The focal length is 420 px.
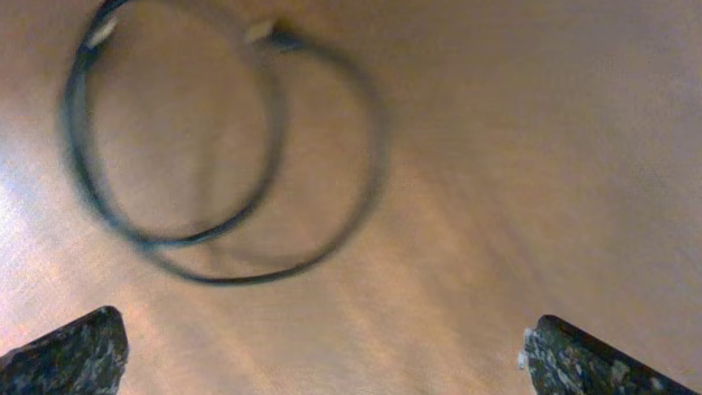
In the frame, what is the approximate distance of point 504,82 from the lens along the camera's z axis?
348mm

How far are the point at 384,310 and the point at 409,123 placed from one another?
14.2cm

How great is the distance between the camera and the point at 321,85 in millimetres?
311

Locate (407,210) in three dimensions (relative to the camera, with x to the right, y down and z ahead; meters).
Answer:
(0.042, 0.010, 0.321)

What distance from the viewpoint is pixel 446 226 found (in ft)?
1.074

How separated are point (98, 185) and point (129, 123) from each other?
0.046m

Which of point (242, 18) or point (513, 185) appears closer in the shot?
point (242, 18)

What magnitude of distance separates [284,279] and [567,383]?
23.0 centimetres

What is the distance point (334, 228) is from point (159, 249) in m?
0.119

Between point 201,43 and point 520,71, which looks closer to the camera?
point 201,43

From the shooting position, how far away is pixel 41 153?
26.4 cm

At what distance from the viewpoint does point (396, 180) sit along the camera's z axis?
32.0 centimetres

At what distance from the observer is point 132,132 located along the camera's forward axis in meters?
0.278

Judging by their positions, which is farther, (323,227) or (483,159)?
(483,159)

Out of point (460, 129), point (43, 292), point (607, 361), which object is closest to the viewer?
point (607, 361)

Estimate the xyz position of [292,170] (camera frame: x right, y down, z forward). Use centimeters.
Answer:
(-4.2, -2.0, 30.2)

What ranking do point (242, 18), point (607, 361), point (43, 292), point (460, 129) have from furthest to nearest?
point (460, 129) → point (242, 18) → point (43, 292) → point (607, 361)

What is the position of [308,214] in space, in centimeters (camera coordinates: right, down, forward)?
(-3.1, 1.2, 30.3)

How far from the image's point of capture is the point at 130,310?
27.1 cm

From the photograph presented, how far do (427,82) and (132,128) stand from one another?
219 millimetres

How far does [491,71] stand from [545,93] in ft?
0.169

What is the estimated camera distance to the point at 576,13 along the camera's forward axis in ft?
1.215

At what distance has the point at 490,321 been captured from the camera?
1.086 ft
